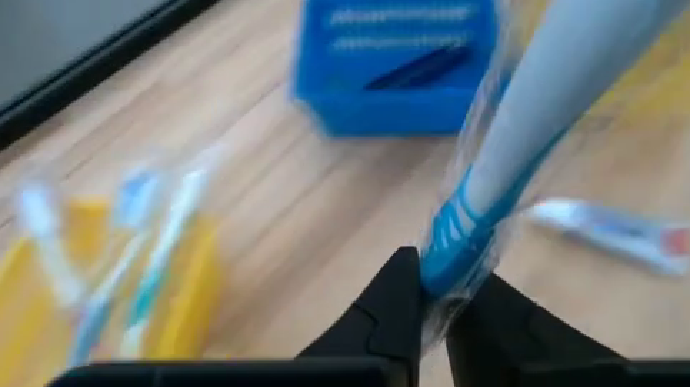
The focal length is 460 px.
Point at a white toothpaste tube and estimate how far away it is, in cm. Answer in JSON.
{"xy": [640, 239], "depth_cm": 30.4}
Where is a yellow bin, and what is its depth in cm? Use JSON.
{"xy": [6, 357], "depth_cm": 23.3}
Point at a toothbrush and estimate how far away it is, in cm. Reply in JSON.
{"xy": [133, 209], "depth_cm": 25.1}
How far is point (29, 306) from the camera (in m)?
0.243
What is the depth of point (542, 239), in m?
0.314
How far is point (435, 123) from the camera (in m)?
0.345
